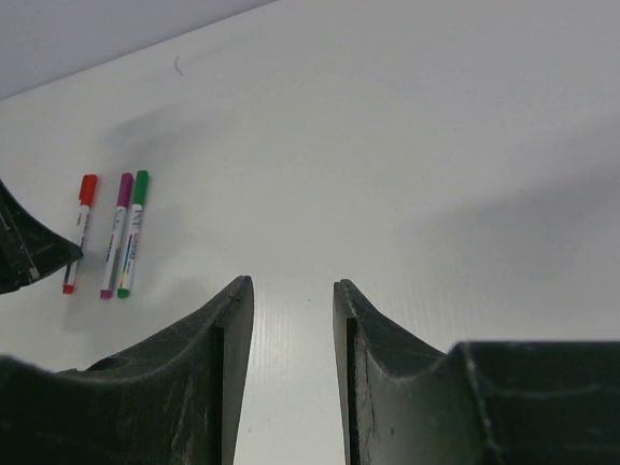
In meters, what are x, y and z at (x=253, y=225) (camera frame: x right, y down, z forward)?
(-0.052, -0.006, 0.390)

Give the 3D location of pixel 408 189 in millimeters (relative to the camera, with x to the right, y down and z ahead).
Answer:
(82, -35, 354)

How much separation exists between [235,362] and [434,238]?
0.241 metres

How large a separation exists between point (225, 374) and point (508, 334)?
0.784 feet

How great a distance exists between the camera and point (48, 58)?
0.584m

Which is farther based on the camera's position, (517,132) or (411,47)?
(411,47)

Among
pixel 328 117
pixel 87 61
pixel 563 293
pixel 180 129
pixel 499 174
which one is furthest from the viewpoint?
pixel 87 61

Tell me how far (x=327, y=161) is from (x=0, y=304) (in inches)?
15.34

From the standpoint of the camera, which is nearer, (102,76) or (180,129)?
(180,129)

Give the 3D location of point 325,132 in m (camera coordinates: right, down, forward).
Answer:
(0.015, -0.095, 0.407)

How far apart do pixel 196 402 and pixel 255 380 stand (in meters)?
0.262

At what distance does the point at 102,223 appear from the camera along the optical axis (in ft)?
1.501

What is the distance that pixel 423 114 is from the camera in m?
0.379

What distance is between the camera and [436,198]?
1.123ft

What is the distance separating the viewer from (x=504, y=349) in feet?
0.114

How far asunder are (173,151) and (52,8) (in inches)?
10.01

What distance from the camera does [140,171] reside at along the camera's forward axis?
18.06 inches

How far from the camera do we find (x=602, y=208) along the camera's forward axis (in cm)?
29.8

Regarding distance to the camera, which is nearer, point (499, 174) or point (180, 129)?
point (499, 174)

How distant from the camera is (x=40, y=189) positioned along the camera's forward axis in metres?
0.517

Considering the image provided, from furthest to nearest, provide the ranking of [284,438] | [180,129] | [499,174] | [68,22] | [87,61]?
[87,61] > [68,22] > [180,129] > [499,174] > [284,438]

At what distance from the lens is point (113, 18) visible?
53.4 cm

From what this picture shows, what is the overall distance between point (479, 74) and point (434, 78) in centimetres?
3.9
